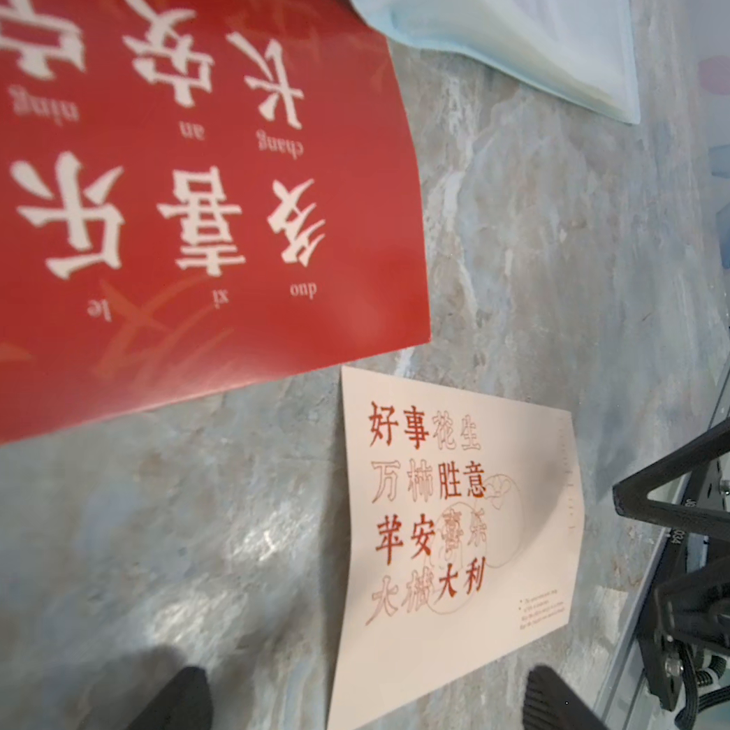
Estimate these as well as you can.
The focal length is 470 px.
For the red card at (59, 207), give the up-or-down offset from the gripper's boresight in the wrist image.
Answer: up 0.082 m
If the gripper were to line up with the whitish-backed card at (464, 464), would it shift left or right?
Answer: right
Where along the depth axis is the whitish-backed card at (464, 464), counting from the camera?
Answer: ~0.163 m
